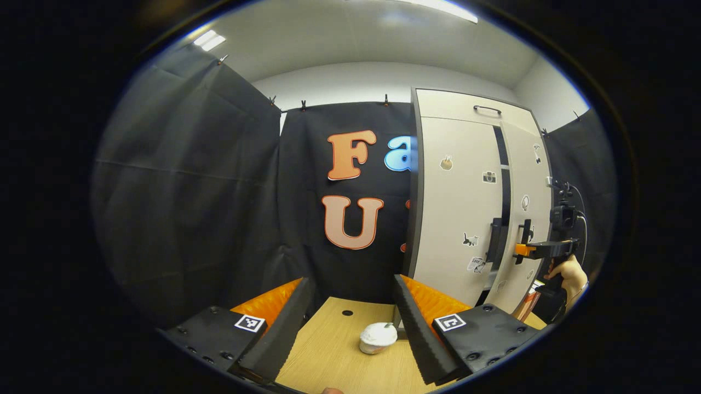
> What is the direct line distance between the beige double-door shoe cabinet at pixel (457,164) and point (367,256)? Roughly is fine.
That's roughly 0.79 m.
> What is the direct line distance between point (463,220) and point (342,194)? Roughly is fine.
That's roughly 0.73 m.
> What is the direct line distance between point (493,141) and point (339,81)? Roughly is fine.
That's roughly 1.98 m.
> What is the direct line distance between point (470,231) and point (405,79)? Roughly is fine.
That's roughly 2.01 m.
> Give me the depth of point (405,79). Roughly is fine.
Close to 1.49 m.
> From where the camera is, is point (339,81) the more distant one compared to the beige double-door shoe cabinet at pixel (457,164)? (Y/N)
Y
